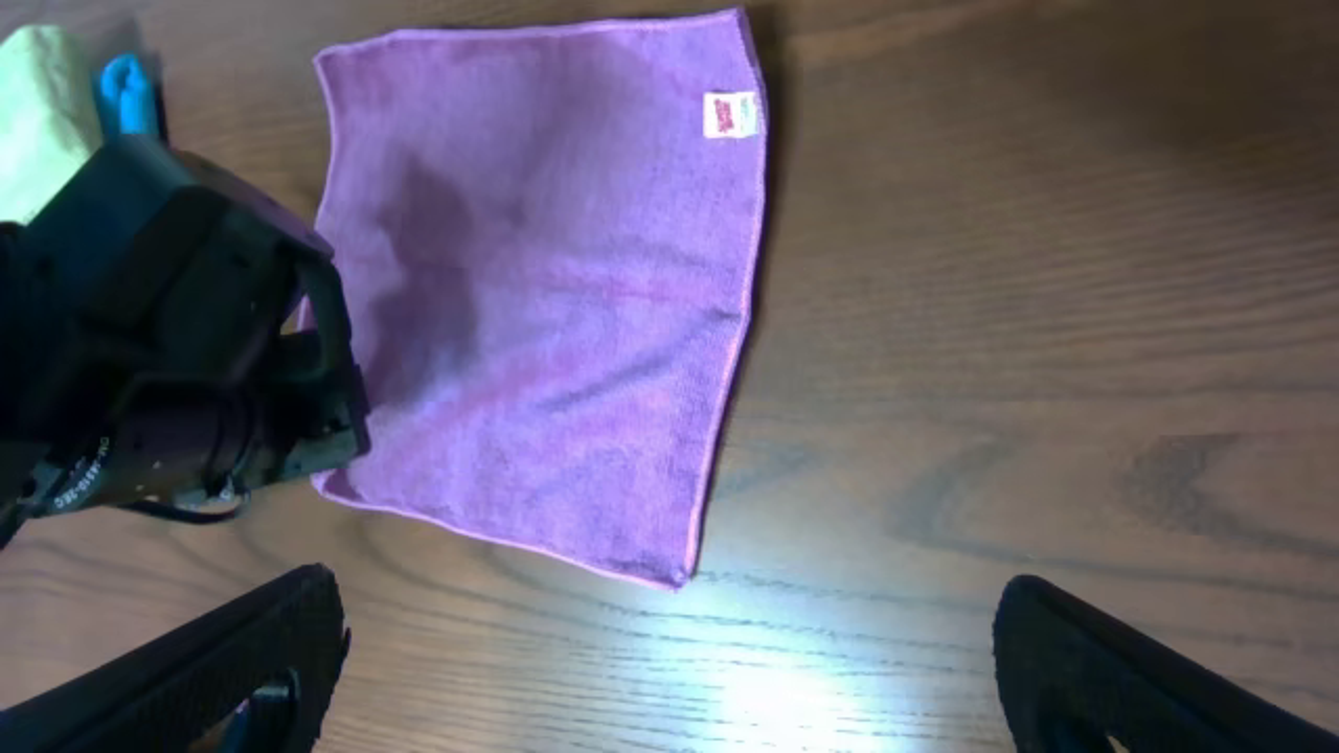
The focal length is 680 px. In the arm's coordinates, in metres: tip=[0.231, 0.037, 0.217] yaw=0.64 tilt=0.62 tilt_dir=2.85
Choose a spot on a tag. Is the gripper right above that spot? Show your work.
Tag: pixel (727, 107)
Going straight down, the gripper lands at: (864, 477)
Gap right in the image ≈ -0.063 m
Gap up in the image ≈ 0.179 m
Image right, in the arm's axes = (cos(yaw), sin(yaw)) = (cos(0.64), sin(0.64)) = (0.802, 0.597)
Image up, in the arm's axes = (-sin(yaw), cos(yaw)) = (-0.597, 0.802)
Move = gap right × image right + gap up × image up = -0.063 × (0.802, 0.597) + 0.179 × (-0.597, 0.802) = (-0.157, 0.106) m
New position = tip + move = (0.231, 0.037) + (-0.157, 0.106) = (0.074, 0.143) m
Length of the move = √((-0.157)² + 0.106²) = 0.189 m
Lined up (within 0.02 m)? 0.189 ≥ 0.02, so no
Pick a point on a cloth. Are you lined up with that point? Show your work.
Cloth: pixel (540, 212)
Going straight down, the gripper lands at: (864, 477)
Gap right in the image ≈ -0.174 m
Gap up in the image ≈ 0.140 m
Image right, in the arm's axes = (cos(yaw), sin(yaw)) = (cos(0.64), sin(0.64)) = (0.802, 0.597)
Image up, in the arm's axes = (-sin(yaw), cos(yaw)) = (-0.597, 0.802)
Move = gap right × image right + gap up × image up = -0.174 × (0.802, 0.597) + 0.140 × (-0.597, 0.802) = (-0.223, 0.008) m
New position = tip + move = (0.231, 0.037) + (-0.223, 0.008) = (0.008, 0.045) m
Length of the move = √((-0.223)² + 0.008²) = 0.223 m
Lined up (within 0.02 m)? 0.223 ≥ 0.02, so no
